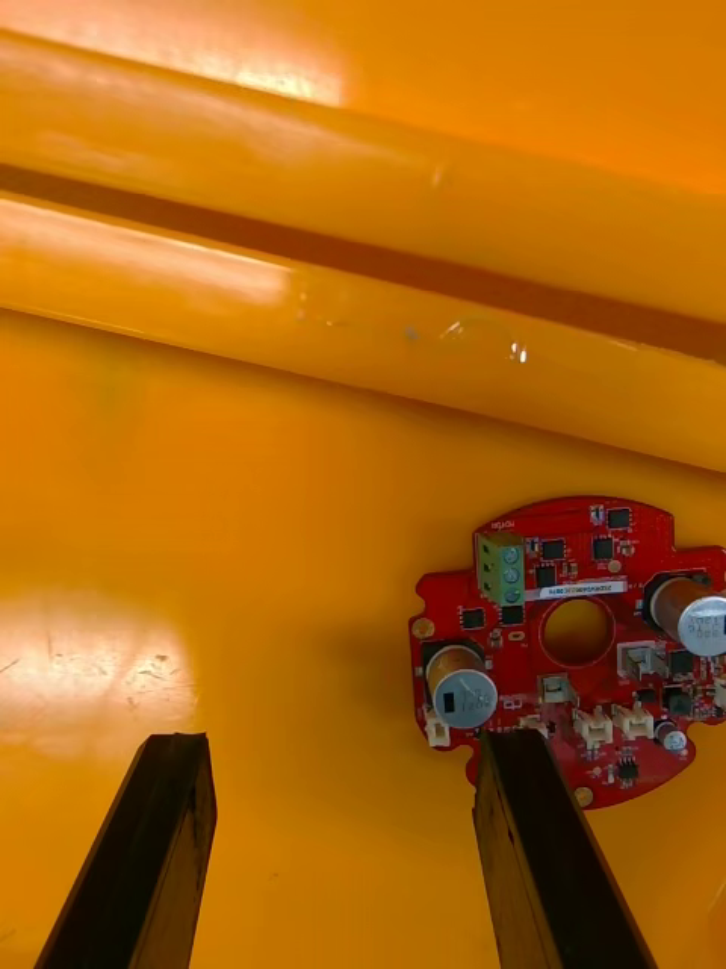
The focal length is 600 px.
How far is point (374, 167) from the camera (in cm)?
7.7
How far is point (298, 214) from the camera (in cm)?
7.8
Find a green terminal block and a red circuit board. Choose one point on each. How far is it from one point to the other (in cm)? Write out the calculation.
Green terminal block: pixel (499, 563), depth ≈ 14.6 cm
Red circuit board: pixel (518, 663), depth ≈ 16.3 cm
Difference in the image plane ≈ 3.2 cm
Depth difference = 16.3 - 14.6 = 1.7 cm
Distance = √(difference in the image plane² + depth difference²) = √(3.2² + 1.7²) = 3.6 cm
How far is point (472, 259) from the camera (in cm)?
8.0
